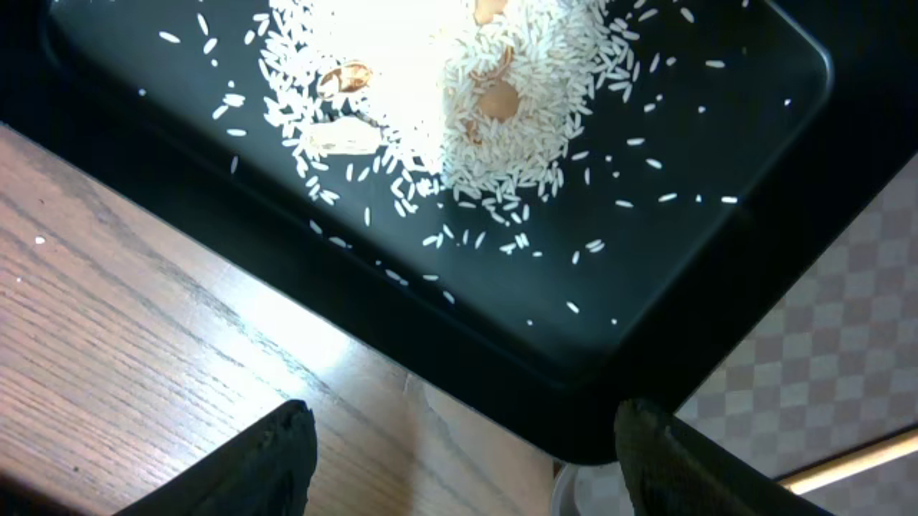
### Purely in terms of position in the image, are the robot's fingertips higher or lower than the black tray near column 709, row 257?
Lower

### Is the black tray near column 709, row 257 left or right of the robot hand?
Right

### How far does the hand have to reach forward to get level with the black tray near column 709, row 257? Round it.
10 centimeters

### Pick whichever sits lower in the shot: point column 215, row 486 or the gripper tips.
Point column 215, row 486

